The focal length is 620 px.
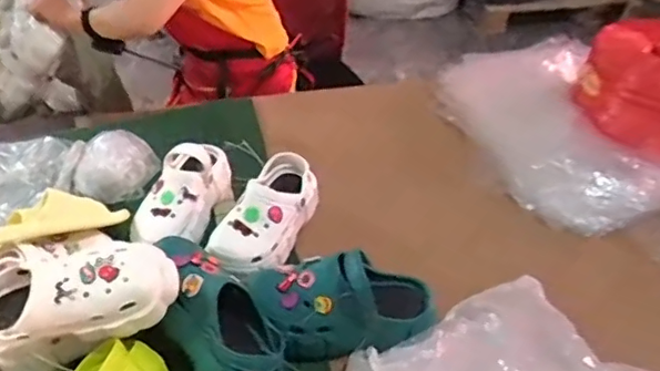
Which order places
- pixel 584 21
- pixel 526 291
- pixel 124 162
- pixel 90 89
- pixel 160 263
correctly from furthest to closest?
pixel 584 21, pixel 90 89, pixel 124 162, pixel 526 291, pixel 160 263

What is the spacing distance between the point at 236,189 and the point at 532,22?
1766 millimetres

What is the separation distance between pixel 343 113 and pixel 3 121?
0.692m

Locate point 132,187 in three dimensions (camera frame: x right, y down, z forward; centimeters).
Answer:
(-33.6, 0.4, 102.7)

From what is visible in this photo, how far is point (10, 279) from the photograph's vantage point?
71.8 centimetres

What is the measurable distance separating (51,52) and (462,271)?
2.887 ft

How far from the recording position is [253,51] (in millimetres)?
1317

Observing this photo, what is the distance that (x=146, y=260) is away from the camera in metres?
0.743

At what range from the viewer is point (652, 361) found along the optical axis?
87.3 centimetres

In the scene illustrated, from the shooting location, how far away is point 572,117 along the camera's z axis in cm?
113.5

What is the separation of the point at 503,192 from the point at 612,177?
0.523ft

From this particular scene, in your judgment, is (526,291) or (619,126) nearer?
(526,291)

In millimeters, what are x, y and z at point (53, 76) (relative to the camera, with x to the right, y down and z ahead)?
(-646, -255, 1408)

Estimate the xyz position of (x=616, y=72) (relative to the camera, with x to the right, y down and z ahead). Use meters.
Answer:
(0.483, -0.191, 1.125)

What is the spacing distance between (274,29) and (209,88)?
0.626 feet

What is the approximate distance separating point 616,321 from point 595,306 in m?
0.032

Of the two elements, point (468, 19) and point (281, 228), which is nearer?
point (281, 228)

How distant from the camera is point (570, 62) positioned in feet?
3.870

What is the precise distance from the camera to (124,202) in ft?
3.378

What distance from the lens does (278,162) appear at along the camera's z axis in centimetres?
99.2

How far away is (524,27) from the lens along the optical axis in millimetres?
2414

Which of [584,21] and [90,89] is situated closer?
[90,89]

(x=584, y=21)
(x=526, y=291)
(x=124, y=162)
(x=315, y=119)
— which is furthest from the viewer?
(x=584, y=21)
